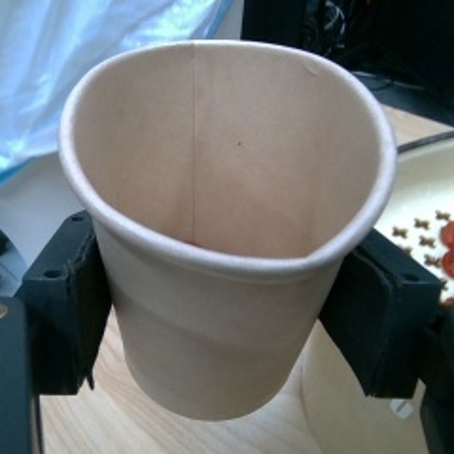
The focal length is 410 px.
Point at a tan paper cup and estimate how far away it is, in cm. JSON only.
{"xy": [227, 150], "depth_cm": 11.2}
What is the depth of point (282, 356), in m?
0.083
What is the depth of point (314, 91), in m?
0.088
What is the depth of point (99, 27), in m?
0.141
